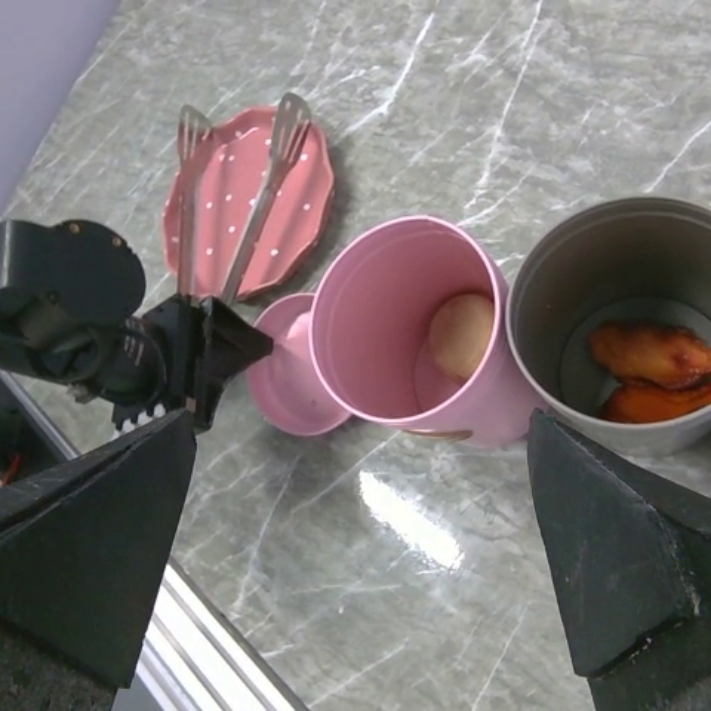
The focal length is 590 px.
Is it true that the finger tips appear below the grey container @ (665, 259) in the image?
Yes.

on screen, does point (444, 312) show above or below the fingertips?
Point (444, 312) appears above the fingertips in the photo.

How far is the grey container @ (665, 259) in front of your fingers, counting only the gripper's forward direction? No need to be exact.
Roughly 15 cm.

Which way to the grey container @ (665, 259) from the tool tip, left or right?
Right, as far as I can tell.

